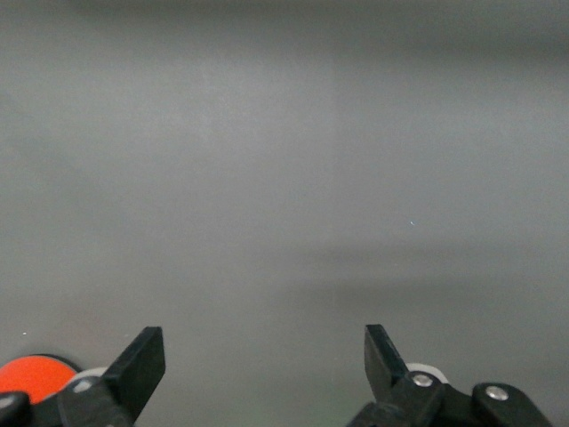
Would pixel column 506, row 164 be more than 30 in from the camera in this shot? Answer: no
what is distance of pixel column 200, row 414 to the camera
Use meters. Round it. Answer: 0.65
